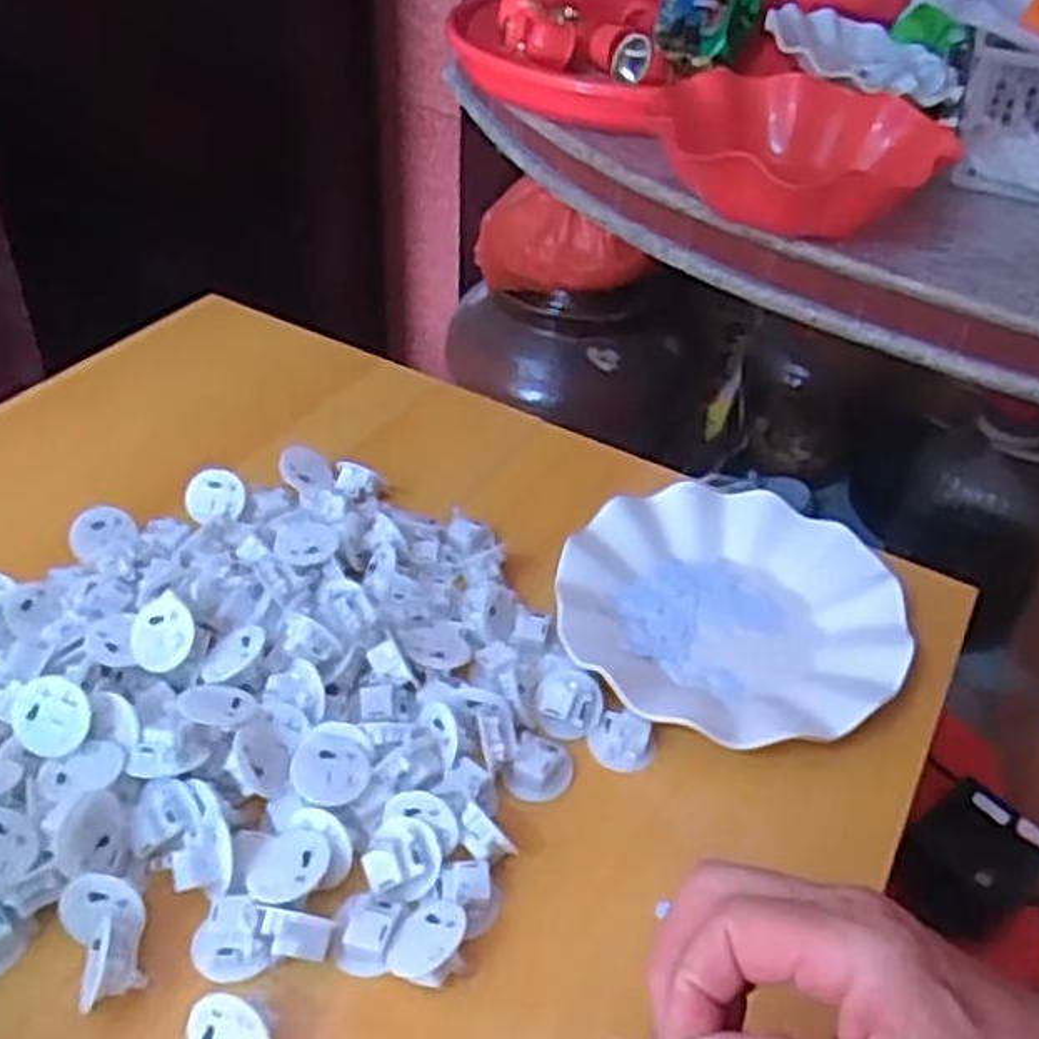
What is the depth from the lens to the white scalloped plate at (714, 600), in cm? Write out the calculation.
Edges: (556, 622), (910, 622)
Real size parallel to the image plane ≈ 19.1 cm
Apparent size = 910 - 556 = 354 px
Focal length ≈ 1020 px
Distance = focal length × real size / apparent size = 1020 × 19.1 / 354 = 55.0 cm
